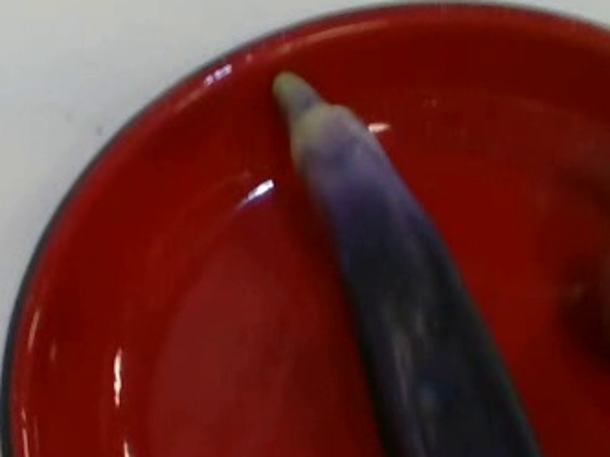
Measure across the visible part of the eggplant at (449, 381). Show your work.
Real span ≈ 3.7 cm
Edges: (374, 408), (502, 364)
Span in the image = √((502 - 374)² + (408 - 364)²) = 135 px
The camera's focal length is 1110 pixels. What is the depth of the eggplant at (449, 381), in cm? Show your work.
Distance from the camera = focal length × real span / span in the image = 1110 × 3.7 / 135 = 30.4 cm
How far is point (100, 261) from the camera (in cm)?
33.4
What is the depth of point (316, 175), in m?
0.330
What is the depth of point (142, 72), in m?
0.388
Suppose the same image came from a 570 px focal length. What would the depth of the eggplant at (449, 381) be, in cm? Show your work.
Distance from the camera = focal length × real span / span in the image = 570 × 3.7 / 135 = 15.6 cm
